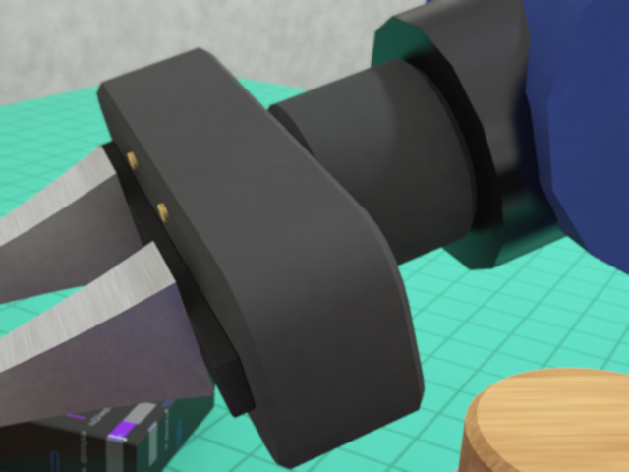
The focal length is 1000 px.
Point (x=425, y=335) lies at roughly 579 mm from the camera.
Measured from the camera, point (x=150, y=308) is 238 mm away.
A string stretched from point (x=17, y=292) to point (x=371, y=243) would measure 125 mm.
The depth of point (x=40, y=446) is 413 mm.
Comparing point (x=17, y=292) and point (x=305, y=423), the more distant object is point (x=17, y=292).
From where the picture was taken, point (x=492, y=240) is about 283 mm away.
Along the camera's viewing axis, point (x=371, y=243) is 219 mm out.
